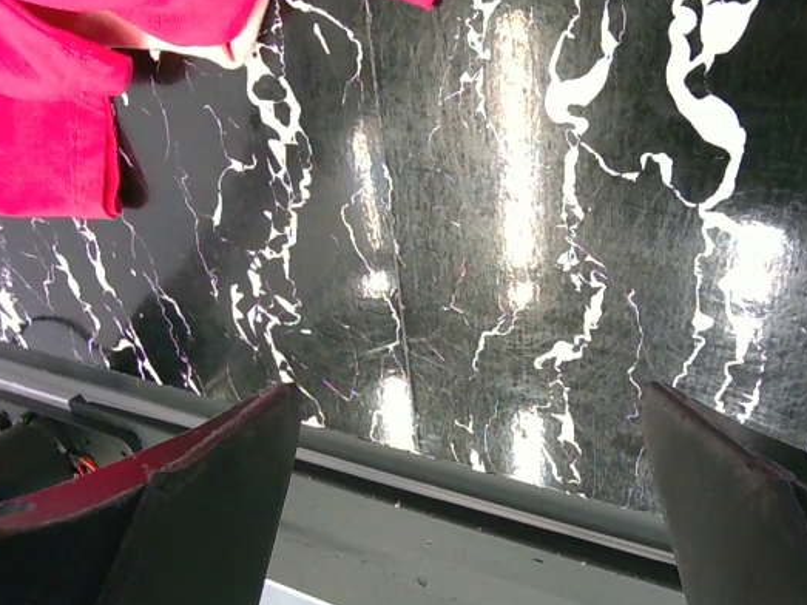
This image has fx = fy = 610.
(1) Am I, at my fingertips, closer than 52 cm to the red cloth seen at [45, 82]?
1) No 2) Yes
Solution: 2
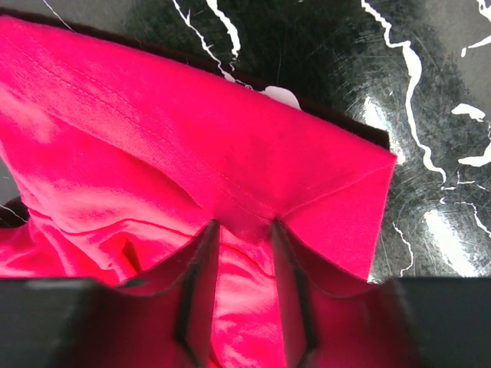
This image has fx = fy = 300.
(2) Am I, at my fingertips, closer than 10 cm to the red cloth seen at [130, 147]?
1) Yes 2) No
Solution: 1
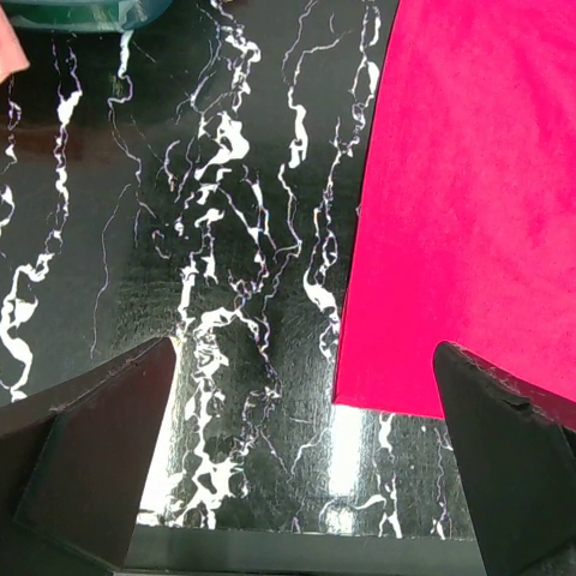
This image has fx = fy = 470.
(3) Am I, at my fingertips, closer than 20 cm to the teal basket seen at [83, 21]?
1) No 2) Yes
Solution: 1
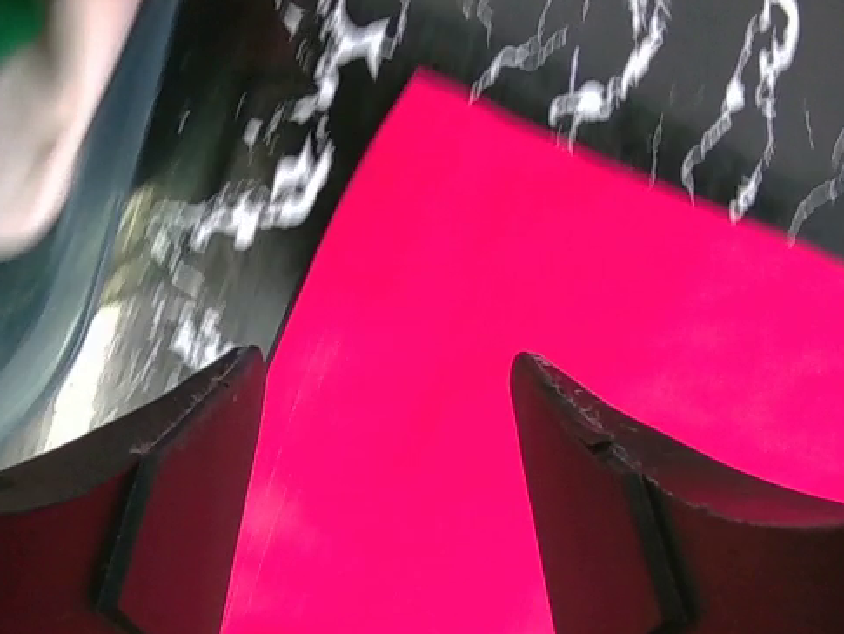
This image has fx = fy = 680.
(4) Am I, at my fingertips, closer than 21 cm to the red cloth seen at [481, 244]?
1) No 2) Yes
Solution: 2
